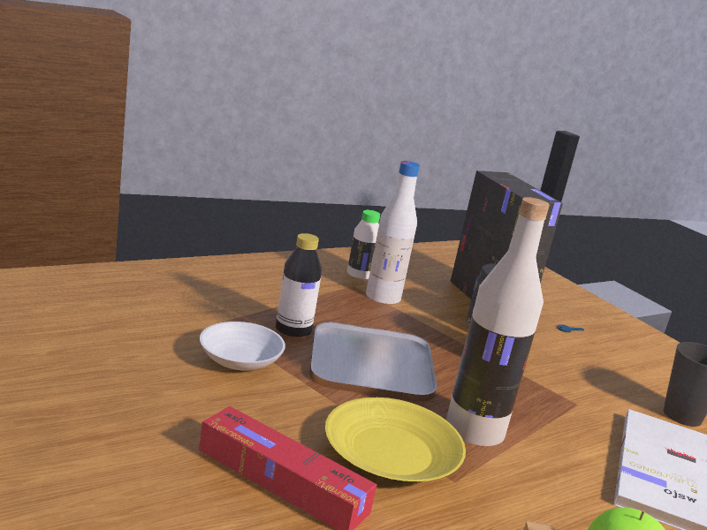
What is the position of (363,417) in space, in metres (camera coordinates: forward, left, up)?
(0.957, -0.012, -0.183)

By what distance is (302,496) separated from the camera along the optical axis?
2.605ft

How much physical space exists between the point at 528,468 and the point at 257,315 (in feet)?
1.505

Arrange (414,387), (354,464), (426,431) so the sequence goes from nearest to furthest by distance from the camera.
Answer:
(354,464) → (426,431) → (414,387)

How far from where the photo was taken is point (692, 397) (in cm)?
107.8

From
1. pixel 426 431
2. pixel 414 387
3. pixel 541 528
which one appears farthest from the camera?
pixel 414 387

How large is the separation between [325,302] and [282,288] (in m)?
0.152

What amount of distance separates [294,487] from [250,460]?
5.7 cm

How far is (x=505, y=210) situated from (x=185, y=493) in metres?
0.723

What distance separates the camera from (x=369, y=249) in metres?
1.368

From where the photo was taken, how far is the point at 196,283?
4.117 feet

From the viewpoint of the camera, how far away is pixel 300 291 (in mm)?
1116

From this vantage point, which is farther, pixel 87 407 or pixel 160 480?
pixel 87 407

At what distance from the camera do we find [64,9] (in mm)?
2057

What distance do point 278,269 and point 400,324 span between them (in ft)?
0.819

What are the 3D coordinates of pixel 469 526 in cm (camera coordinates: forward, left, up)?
(82.0, -12.0, -27.0)

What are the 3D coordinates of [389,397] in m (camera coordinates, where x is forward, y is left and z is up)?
(1.031, -0.046, -0.171)

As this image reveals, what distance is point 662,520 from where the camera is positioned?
883mm

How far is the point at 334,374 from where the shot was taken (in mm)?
1055

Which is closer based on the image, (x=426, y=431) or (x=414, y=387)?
(x=426, y=431)

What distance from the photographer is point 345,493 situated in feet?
2.543

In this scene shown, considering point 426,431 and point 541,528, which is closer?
point 541,528

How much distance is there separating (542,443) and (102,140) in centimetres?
162.4
